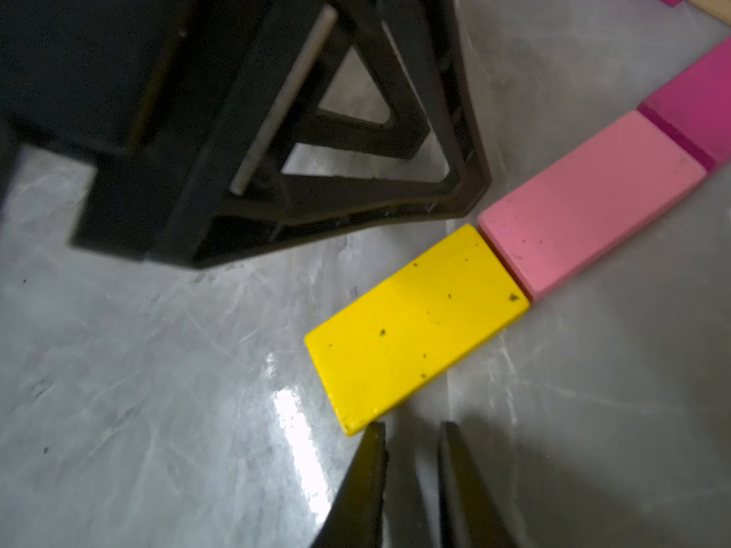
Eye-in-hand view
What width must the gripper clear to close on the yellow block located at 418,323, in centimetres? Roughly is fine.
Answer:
3
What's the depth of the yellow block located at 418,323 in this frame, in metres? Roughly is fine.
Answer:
0.10
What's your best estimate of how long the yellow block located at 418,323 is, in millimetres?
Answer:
60
